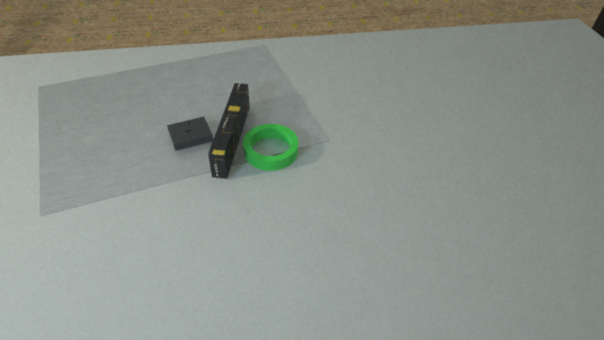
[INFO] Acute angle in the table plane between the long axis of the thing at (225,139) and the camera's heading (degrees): 5
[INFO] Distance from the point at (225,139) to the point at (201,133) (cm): 9.4
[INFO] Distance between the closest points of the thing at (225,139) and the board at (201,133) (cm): 2.1
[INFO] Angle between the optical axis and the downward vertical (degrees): 44
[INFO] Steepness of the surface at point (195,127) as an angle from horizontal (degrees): 1
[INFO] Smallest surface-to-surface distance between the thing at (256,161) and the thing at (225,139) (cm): 1.4
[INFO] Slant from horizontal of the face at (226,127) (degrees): 0
